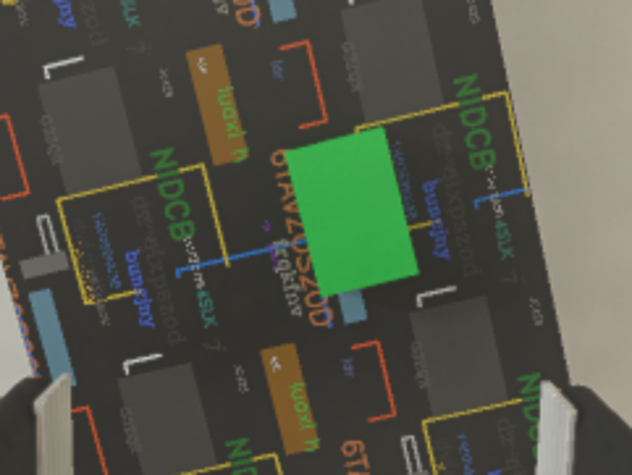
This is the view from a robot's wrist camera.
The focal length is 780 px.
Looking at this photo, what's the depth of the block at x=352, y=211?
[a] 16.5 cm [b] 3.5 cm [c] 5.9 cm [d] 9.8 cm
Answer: a
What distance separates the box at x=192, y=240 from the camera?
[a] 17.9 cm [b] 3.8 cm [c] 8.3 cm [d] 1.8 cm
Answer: a
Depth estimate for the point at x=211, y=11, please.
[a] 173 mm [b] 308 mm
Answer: a
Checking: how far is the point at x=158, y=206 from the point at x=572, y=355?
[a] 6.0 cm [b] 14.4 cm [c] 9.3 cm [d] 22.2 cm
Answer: b
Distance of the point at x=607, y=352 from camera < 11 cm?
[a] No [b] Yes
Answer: a
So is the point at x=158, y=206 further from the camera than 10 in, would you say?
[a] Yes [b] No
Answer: b
